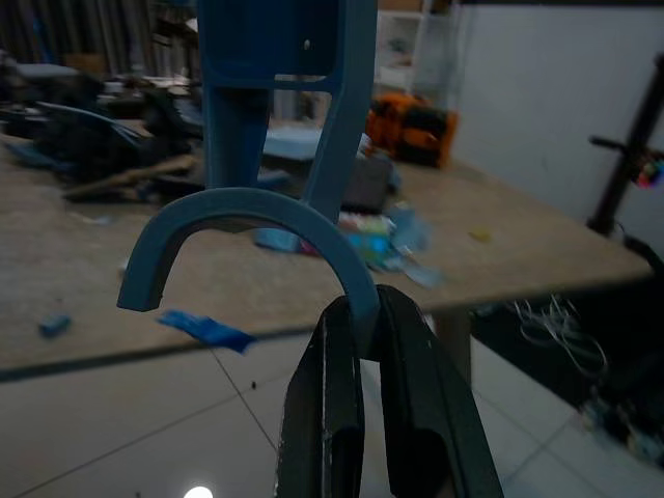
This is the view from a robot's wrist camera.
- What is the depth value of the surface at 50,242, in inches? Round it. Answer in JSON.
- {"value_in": 16}
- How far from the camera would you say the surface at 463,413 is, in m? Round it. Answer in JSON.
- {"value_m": 0.07}
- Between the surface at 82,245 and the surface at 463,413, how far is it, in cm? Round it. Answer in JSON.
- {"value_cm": 42}
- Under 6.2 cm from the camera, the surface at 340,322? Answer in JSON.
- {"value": false}
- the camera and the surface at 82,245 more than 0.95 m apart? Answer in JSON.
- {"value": false}
